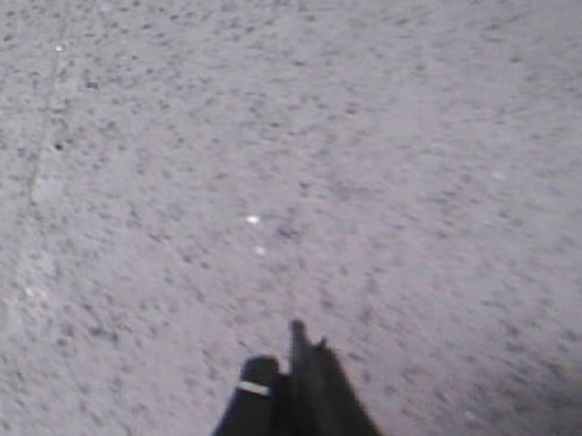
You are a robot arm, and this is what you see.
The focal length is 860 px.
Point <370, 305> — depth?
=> 252 mm
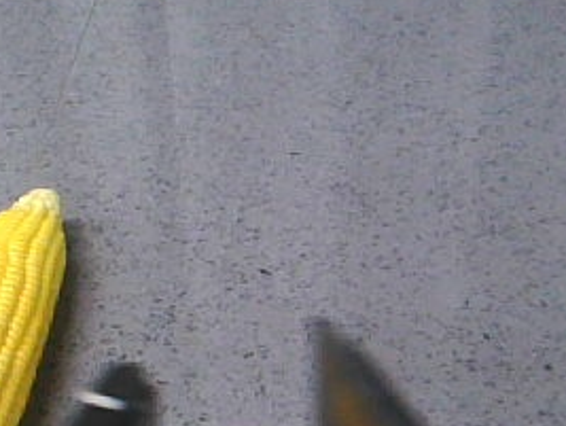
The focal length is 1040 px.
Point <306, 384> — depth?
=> 416 mm
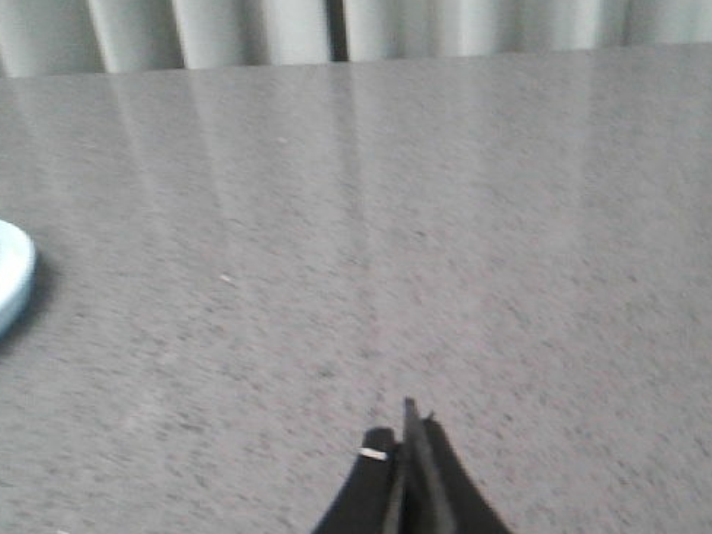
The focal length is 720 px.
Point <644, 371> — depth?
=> 308 mm
